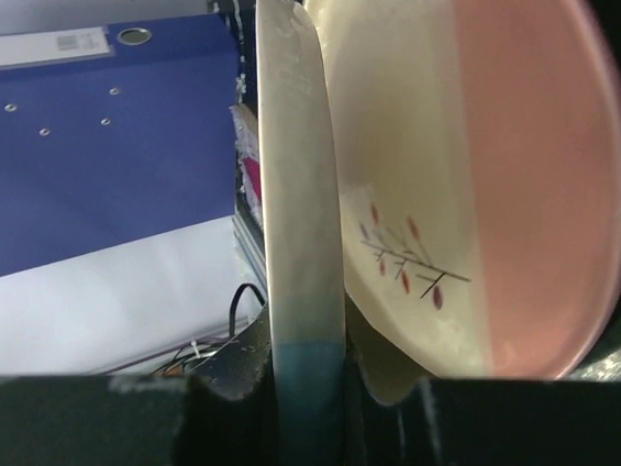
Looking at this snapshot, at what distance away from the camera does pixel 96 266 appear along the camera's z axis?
637 millimetres

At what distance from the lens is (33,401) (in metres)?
0.032

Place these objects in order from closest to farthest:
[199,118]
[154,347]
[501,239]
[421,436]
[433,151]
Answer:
[421,436] < [501,239] < [433,151] < [199,118] < [154,347]

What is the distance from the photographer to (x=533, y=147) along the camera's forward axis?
5.03 inches

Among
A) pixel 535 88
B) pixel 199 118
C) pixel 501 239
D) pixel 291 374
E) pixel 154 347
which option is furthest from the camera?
pixel 154 347

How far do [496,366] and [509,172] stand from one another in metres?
0.080

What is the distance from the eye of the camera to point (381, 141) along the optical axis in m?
0.208

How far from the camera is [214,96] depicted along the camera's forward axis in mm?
444

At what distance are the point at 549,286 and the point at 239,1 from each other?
352mm

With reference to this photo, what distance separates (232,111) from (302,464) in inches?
16.18

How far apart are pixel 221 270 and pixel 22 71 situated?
1.475 ft

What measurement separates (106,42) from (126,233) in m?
0.252

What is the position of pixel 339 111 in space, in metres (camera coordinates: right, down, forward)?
(0.016, -0.067, 0.239)

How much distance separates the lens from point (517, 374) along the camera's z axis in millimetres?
158

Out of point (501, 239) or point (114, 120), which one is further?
point (114, 120)

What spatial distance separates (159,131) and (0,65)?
0.141 m

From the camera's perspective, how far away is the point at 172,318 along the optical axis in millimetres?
761

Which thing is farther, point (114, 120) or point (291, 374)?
point (114, 120)

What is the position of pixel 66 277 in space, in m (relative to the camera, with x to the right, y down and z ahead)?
(-0.355, 0.065, 0.628)

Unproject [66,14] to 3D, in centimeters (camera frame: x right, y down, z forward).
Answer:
(-25.4, -22.7, 45.2)

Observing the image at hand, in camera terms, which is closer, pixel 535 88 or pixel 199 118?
pixel 535 88

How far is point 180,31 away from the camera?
41.4 cm

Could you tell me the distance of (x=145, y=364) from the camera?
30.35 inches
